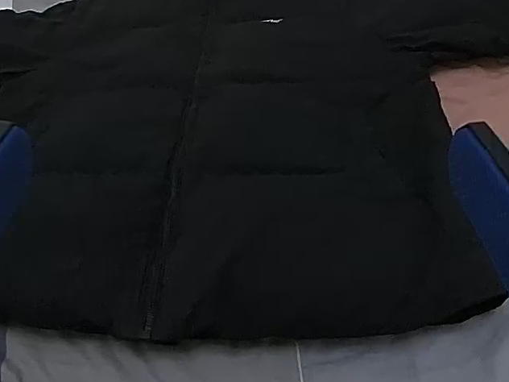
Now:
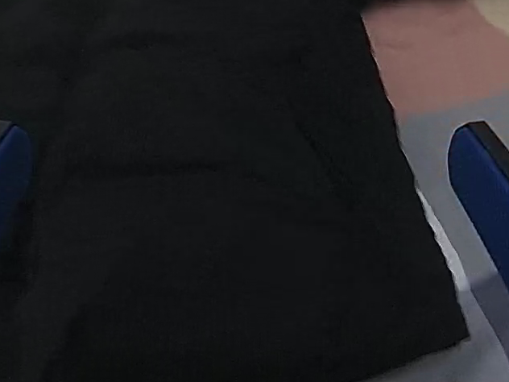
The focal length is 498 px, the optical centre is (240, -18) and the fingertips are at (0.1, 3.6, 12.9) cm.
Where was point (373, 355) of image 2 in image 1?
[440, 305]
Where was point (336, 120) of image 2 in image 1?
[410, 148]
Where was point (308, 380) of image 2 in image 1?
[391, 323]
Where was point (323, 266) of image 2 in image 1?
[401, 247]
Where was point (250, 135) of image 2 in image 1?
[344, 155]
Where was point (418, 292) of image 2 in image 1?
[471, 265]
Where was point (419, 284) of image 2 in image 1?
[471, 261]
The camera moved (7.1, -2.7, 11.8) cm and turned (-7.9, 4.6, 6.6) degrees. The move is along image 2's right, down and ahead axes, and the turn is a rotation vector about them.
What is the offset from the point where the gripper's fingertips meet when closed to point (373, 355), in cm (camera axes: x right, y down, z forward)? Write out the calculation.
Same point in image 1: (440, 305)
Lens distortion: too large to triangulate
Depth by eye: about 20.2 cm
Right of the camera: about 7.1 cm
Down from the camera: about 19.9 cm
From the fingertips = (right, down, depth) - fingertips = (7.1, 19.9, 20.2) - (0.1, 3.6, 12.9) = (7.0, 16.3, 7.3) cm
Between the fingers? no
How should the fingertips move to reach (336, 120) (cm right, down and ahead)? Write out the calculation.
Same point in image 1: (410, 148)
Lens distortion: too large to triangulate
Depth by eye: about 36.7 cm
Right of the camera: about 7.4 cm
Down from the camera: about 10.6 cm
From the fingertips = (right, down, depth) - fingertips = (7.4, 10.6, 36.7) - (0.1, 3.6, 12.9) = (7.3, 7.0, 23.8) cm
Between the fingers? no
